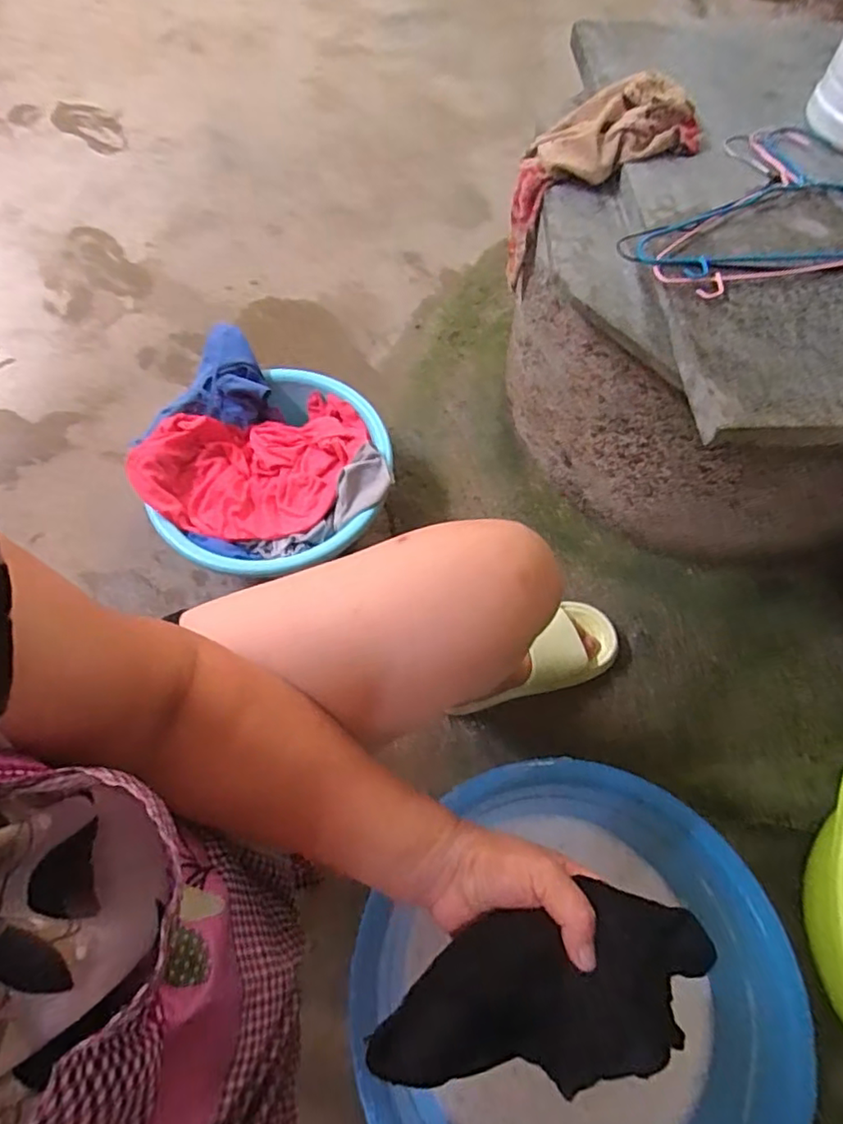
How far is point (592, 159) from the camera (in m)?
0.639
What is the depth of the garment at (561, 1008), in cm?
33.7
